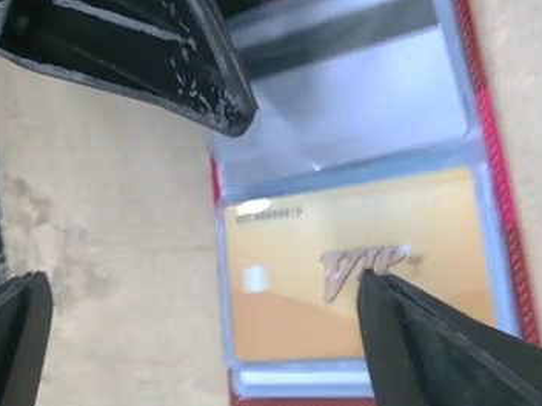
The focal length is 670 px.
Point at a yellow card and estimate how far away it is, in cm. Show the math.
Location: (394, 226)
Endpoints: (231, 290), (483, 251)
Size in pixels = sqrt((483 - 231)^2 + (290 - 251)^2) = 255 px
Real size: about 8.5 cm
Distance from the camera = focal length * real size / size in pixels = 670 * 8.5 / 255 = 22.3 cm
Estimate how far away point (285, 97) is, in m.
0.238
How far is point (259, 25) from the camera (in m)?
0.249
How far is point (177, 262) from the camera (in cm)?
26.3
